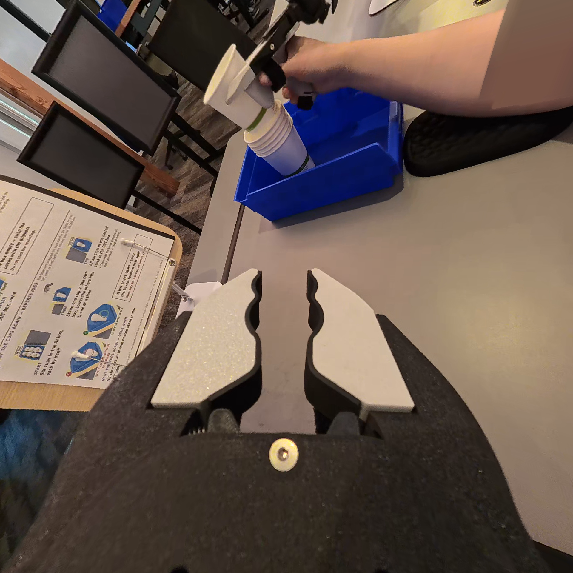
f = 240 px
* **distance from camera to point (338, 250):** 0.420 metres
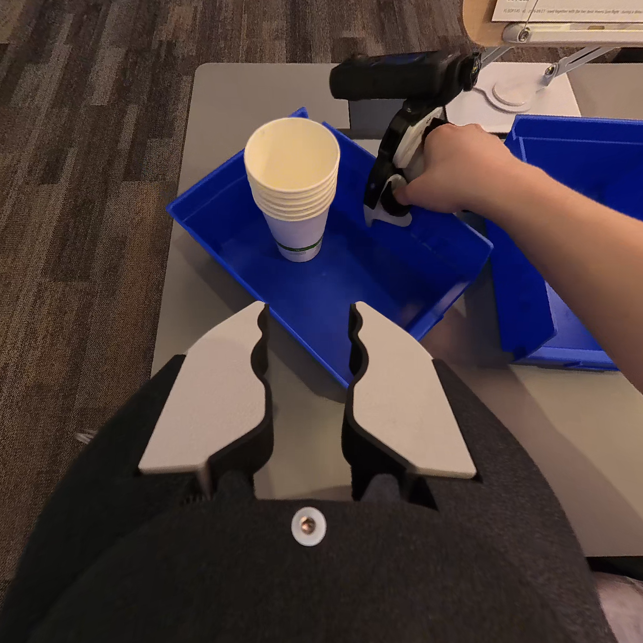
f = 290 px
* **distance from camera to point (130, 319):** 1.113 metres
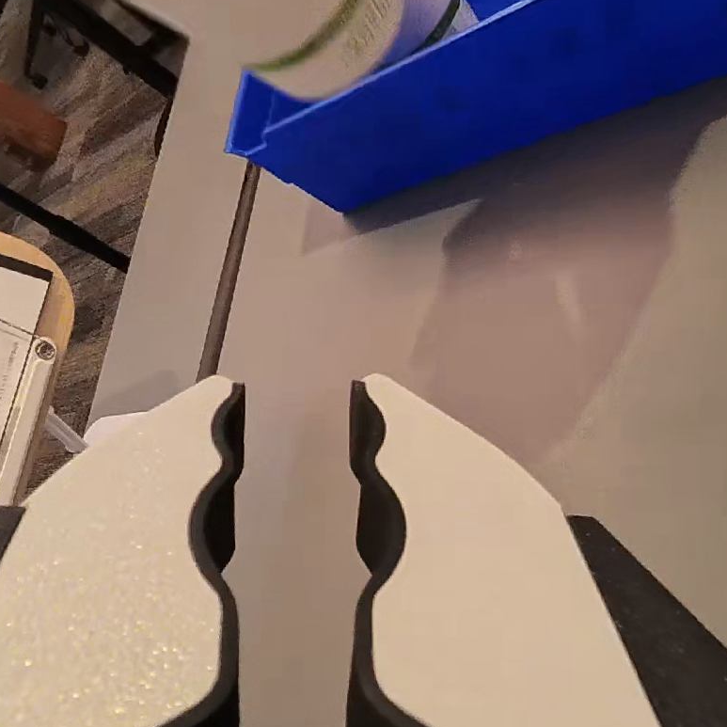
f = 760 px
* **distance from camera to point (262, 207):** 0.634 metres
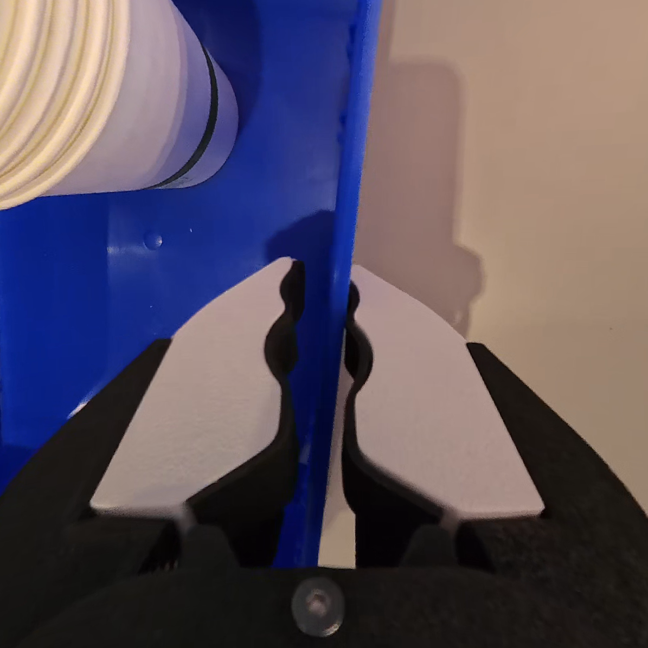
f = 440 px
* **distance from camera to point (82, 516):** 0.062 metres
